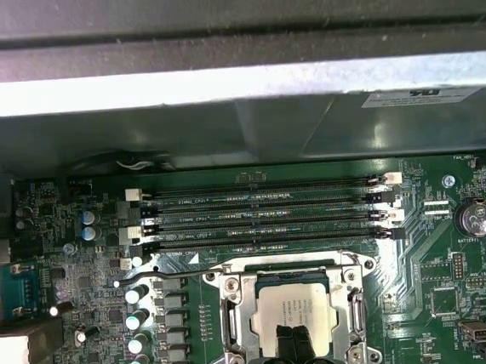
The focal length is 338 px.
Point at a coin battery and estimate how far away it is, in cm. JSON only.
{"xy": [477, 218], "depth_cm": 19.7}
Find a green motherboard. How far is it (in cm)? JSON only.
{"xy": [426, 254], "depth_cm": 20.2}
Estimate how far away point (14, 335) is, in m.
0.170
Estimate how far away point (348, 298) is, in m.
0.196
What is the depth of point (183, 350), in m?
0.192
